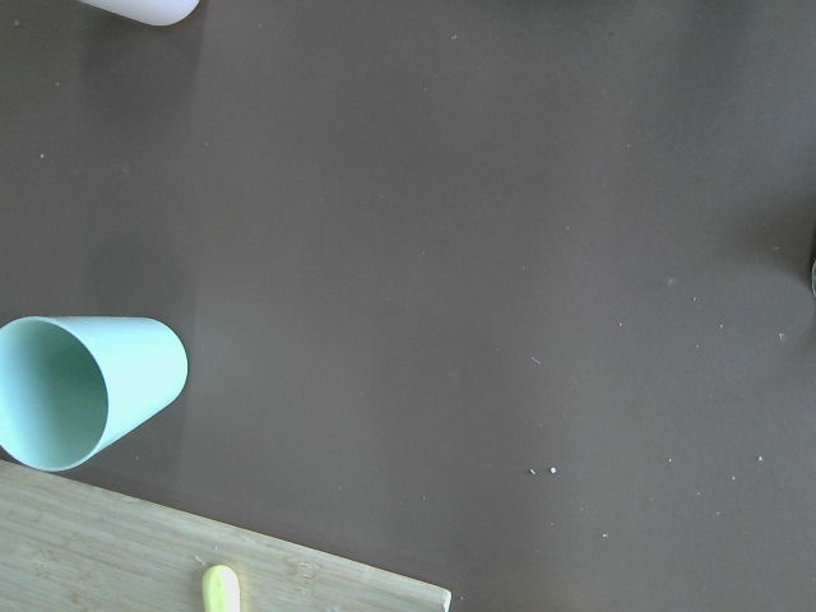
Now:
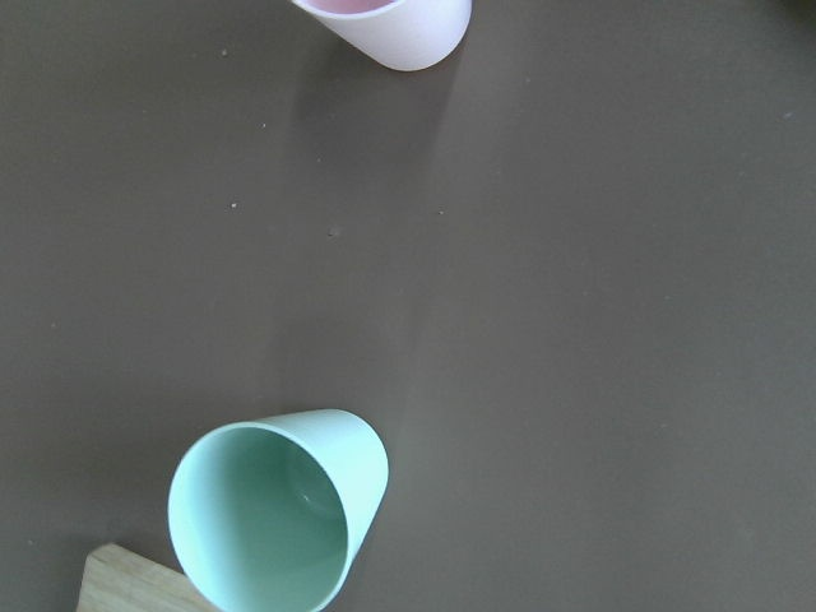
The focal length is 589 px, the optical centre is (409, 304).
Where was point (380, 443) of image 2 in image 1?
[178, 341]
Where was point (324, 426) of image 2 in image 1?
[110, 323]
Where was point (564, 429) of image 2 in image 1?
[318, 312]
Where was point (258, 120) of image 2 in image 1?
[52, 79]
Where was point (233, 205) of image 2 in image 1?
[42, 156]
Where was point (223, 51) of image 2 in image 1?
[17, 21]
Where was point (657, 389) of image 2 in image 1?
[382, 272]
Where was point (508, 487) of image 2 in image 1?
[282, 365]
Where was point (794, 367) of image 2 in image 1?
[478, 242]
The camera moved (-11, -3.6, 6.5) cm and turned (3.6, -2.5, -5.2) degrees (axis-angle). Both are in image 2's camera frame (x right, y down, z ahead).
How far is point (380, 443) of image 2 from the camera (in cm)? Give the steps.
Match in image 1: (178, 341)
Lens distortion: small
With the camera's turn undone = (178, 341) rotated by (-3.6, 2.5, 5.2) degrees = (202, 358)
Parallax in x = 202 - 380 = -178 px
Pixels from centre = 202 - 409 = -207 px
Depth = (focal length * move right - pixels from centre * move ahead) / parallax = (589 * (-11) - (-207) * 6.5) / (-178) = (-6479 - (-1345.5)) / (-178) = -5133.5 / (-178) = 28.8 cm
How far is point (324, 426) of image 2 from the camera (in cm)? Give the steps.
Match in image 1: (110, 323)
Lens distortion: small
With the camera's turn undone = (110, 323) rotated by (-3.6, 2.5, 5.2) degrees = (139, 334)
Parallax in x = 139 - 324 = -185 px
Pixels from centre = 139 - 409 = -270 px
Depth = (focal length * move right - pixels from centre * move ahead) / parallax = (589 * (-11) - (-270) * 6.5) / (-185) = (-6479 - (-1755)) / (-185) = -4724 / (-185) = 25.5 cm
